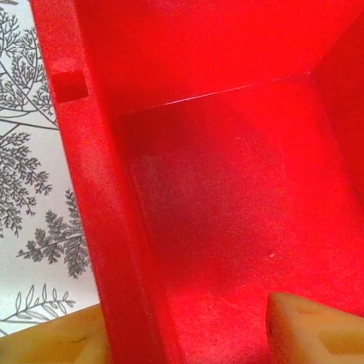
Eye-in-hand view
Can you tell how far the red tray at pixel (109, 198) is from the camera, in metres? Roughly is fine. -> Approximately 0.07 m.
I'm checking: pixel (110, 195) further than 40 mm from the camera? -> Yes.
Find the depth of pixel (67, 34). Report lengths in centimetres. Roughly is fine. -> Approximately 8 cm.
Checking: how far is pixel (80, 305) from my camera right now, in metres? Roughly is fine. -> Approximately 0.14 m.
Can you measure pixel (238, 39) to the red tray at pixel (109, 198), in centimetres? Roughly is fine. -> Approximately 9 cm.
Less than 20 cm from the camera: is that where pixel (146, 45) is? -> Yes.
